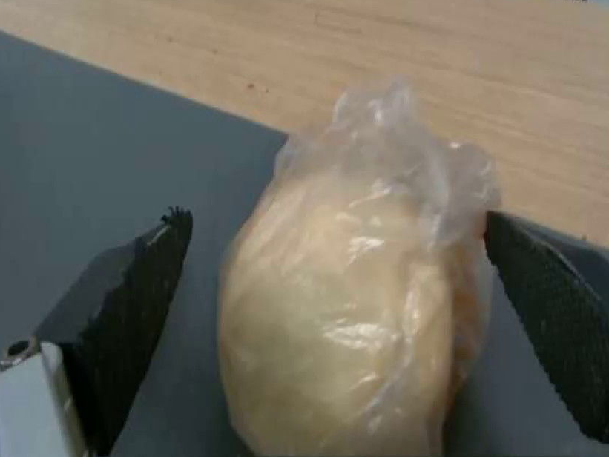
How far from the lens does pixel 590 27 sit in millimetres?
282

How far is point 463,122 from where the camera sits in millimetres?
210

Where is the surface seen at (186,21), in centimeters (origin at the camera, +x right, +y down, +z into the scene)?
(-9.0, -11.9, 27.5)

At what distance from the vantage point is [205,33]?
0.264 m

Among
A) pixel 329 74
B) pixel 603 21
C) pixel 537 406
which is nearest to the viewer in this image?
pixel 537 406

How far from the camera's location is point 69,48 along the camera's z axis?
0.251 metres

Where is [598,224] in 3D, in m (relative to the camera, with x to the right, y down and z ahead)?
(0.141, -0.001, 0.168)

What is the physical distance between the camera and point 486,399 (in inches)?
4.91

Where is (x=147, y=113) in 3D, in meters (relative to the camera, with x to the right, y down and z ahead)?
(-0.091, -0.050, 0.210)

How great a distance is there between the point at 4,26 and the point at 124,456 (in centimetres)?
27.6

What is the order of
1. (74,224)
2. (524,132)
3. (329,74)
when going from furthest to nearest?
(329,74)
(524,132)
(74,224)

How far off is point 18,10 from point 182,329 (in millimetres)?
274

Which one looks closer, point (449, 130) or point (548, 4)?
point (449, 130)

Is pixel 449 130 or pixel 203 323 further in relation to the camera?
pixel 449 130

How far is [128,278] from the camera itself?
90 millimetres

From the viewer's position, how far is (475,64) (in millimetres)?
247

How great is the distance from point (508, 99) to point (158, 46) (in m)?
0.237

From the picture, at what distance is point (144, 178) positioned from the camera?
7.14 inches

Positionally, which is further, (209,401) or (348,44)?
(348,44)

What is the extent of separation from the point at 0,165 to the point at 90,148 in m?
0.042

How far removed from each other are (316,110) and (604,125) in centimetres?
17.4

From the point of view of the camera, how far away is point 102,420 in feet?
0.253

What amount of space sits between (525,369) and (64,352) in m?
0.143
